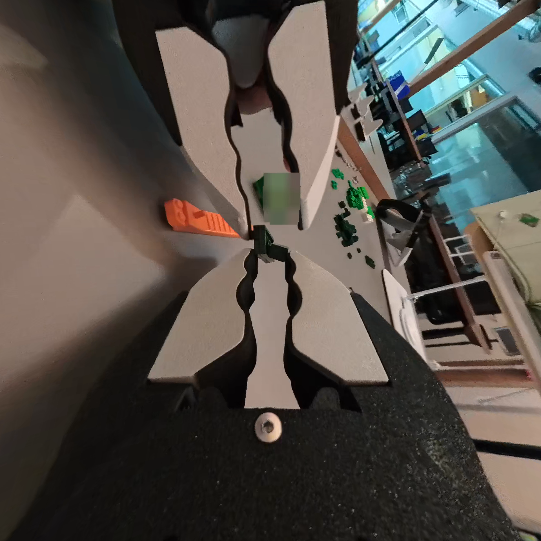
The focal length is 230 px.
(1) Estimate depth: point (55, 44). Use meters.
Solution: 0.121 meters
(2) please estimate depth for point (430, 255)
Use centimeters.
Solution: 175.1 centimeters
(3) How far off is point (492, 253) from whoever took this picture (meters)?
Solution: 0.372 meters
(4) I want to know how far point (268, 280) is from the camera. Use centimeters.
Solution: 19.2 centimeters
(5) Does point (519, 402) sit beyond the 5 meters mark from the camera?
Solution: no
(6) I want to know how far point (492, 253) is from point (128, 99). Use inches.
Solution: 20.2 inches
